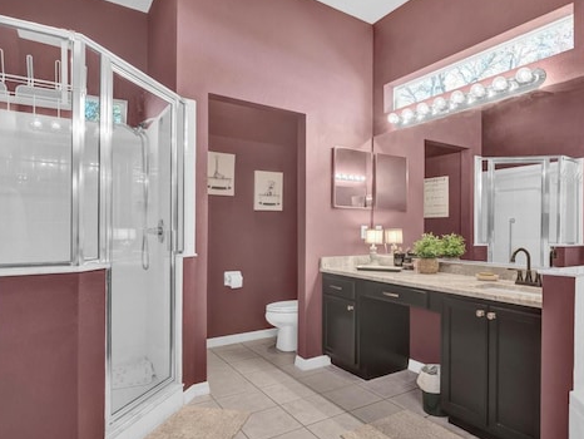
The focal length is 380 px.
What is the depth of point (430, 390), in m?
2.462
